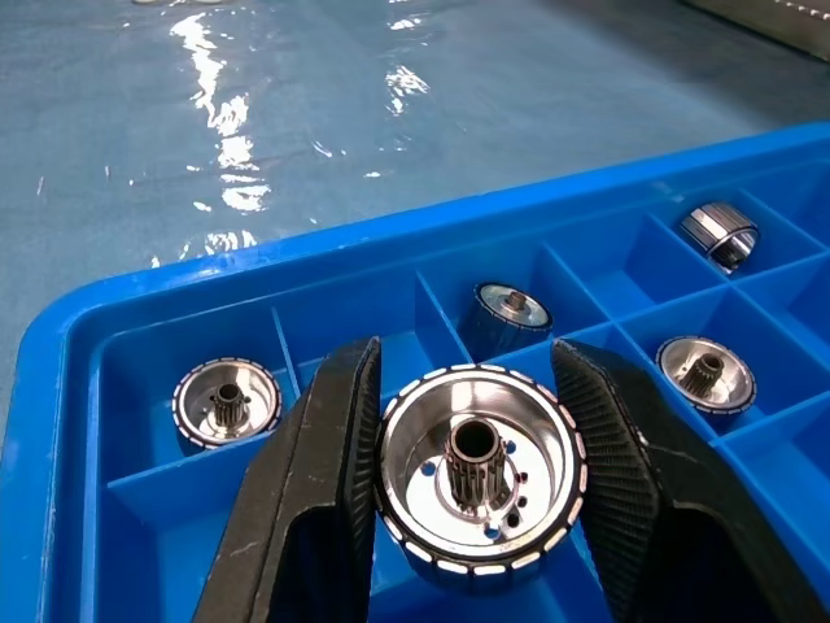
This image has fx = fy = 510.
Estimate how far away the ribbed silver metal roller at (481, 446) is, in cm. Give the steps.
Actual size ≈ 3.6 cm
Opposite edges: (481, 365), (481, 589)
Size in pixels = 589 - 365 = 224 px
Depth = focal length * actual size / size in pixels = 510 * 3.6 / 224 = 8.2 cm
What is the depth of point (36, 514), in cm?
11.3
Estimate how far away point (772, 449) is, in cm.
17.9
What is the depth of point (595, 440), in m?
0.078
